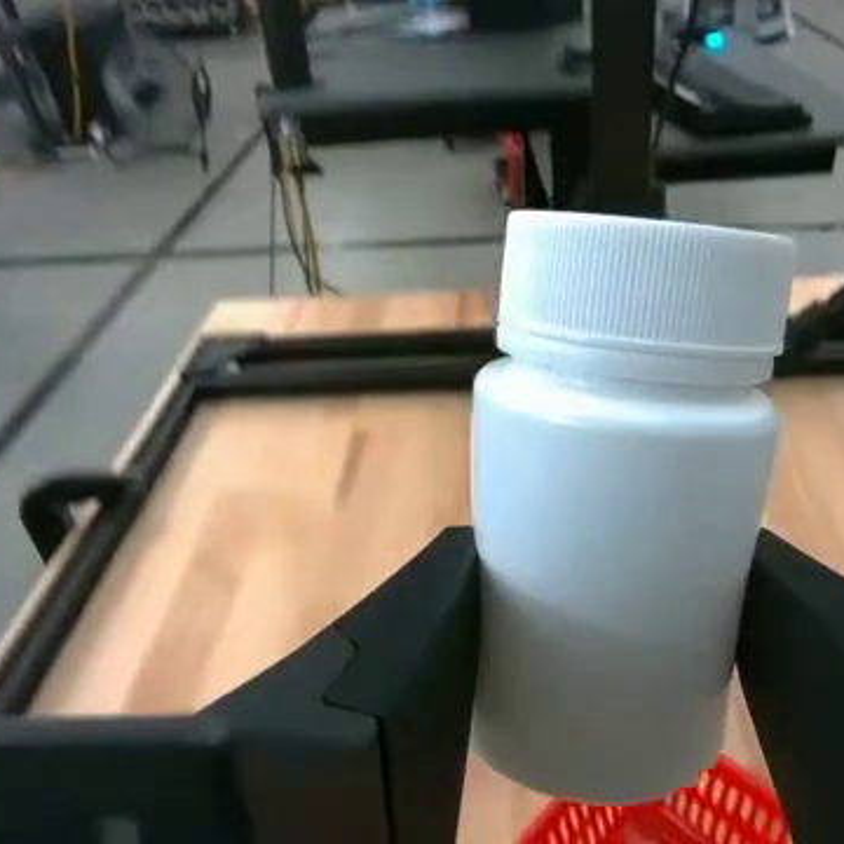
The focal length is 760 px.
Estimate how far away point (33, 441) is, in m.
2.063
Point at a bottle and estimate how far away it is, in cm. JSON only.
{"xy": [627, 423], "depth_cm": 7.8}
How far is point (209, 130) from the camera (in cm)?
411.9
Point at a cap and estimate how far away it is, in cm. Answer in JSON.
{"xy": [641, 296], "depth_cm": 7.7}
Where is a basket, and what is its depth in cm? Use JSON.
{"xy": [720, 810], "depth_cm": 34.1}
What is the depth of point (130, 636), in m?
0.464
